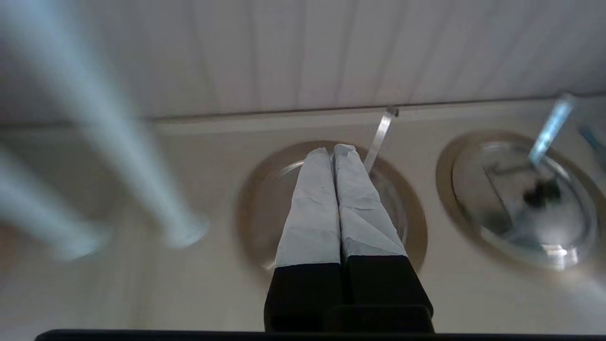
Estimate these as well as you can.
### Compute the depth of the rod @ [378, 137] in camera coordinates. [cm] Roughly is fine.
58 centimetres.

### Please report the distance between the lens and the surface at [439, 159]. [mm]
562 millimetres.

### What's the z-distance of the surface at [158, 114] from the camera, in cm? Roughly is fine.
55 centimetres.

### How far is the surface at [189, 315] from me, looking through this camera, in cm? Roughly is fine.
39 centimetres.

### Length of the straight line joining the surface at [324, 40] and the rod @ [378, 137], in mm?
206 millimetres.

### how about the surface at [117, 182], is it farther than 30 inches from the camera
Nope.

